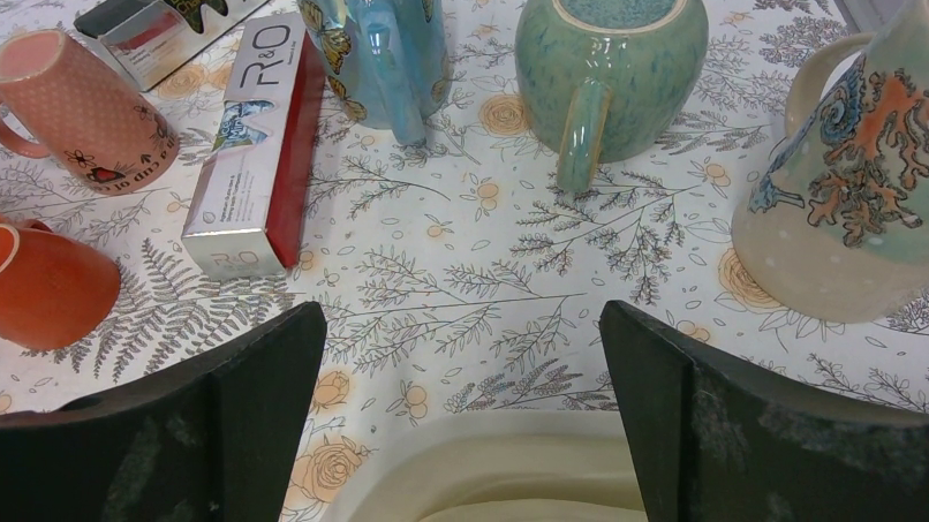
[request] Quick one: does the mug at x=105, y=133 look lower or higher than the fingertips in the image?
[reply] The mug at x=105, y=133 is higher in the image.
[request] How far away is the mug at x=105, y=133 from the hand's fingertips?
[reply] The mug at x=105, y=133 is 0.281m away.
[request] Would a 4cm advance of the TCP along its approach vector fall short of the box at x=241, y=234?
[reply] Yes
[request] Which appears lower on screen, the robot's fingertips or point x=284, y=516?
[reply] In the image, point x=284, y=516 appears lower than the robot's fingertips.
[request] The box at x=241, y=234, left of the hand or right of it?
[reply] The box at x=241, y=234? left.
